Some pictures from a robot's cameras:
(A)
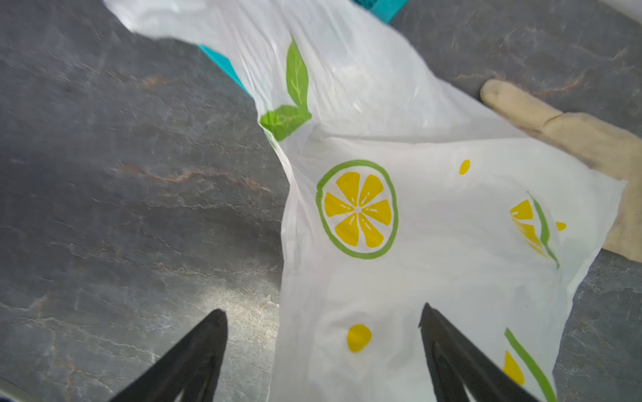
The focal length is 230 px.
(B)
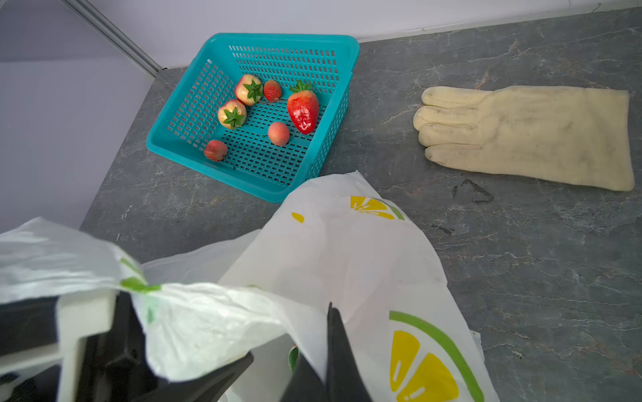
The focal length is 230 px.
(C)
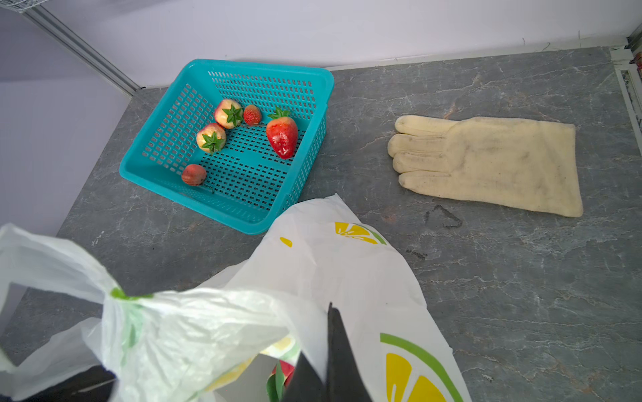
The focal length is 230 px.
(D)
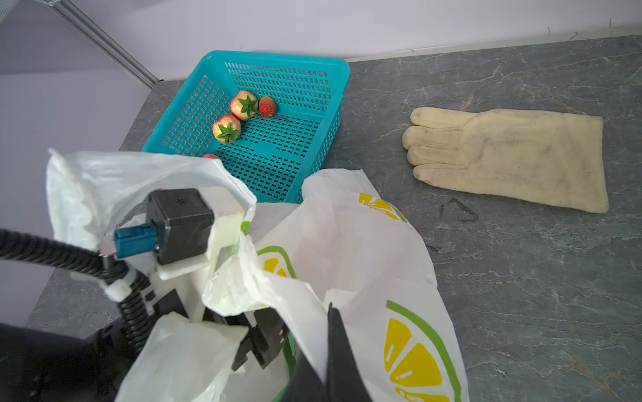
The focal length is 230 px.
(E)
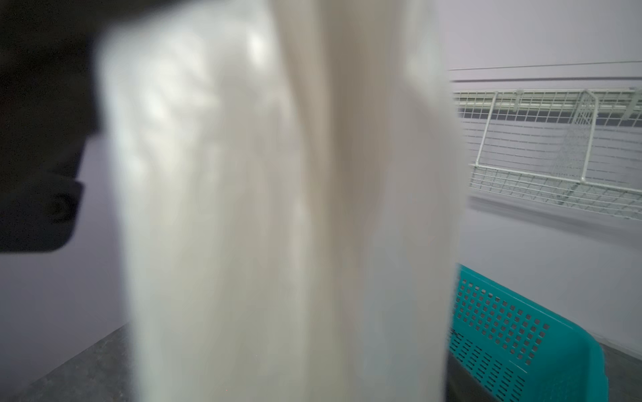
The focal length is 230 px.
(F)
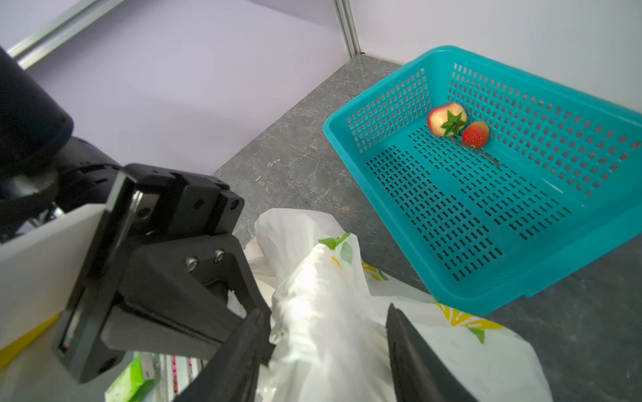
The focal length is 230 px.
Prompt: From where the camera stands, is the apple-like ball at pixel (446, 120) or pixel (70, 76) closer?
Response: the apple-like ball at pixel (446, 120)

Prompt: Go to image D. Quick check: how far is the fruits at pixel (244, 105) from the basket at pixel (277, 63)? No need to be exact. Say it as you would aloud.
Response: twelve centimetres

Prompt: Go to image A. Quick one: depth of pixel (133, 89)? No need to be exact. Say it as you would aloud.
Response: twenty-seven centimetres

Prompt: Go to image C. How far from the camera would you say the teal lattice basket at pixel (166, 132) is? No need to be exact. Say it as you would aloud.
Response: forty-six centimetres

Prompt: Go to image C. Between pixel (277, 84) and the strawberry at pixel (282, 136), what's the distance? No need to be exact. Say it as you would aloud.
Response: nine centimetres

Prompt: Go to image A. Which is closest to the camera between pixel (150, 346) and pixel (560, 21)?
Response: pixel (150, 346)

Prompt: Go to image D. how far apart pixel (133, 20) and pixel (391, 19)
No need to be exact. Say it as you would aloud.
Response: sixty-three centimetres

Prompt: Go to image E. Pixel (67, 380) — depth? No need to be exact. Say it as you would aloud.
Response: thirty-eight centimetres

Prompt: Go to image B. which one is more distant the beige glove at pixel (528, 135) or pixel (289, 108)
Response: pixel (289, 108)

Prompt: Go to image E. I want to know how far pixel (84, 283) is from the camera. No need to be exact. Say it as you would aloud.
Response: forty-two centimetres

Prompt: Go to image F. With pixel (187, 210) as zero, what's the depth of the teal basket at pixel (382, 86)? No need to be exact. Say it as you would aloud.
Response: twenty-eight centimetres

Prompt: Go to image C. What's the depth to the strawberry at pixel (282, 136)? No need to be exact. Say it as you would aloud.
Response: forty-one centimetres

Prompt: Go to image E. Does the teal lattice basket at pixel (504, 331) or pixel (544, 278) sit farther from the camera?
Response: pixel (544, 278)

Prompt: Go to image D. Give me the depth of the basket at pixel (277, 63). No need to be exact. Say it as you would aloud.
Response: forty-one centimetres

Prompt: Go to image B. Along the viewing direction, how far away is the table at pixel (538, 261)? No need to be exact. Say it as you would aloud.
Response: twenty-seven centimetres

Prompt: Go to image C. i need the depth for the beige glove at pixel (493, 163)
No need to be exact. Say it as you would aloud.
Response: thirty-three centimetres

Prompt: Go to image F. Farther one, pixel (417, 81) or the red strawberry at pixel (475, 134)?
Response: pixel (417, 81)

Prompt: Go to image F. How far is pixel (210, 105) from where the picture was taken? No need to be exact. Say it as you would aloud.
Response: sixty-one centimetres

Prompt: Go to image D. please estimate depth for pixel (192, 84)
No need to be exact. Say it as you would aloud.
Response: forty-seven centimetres

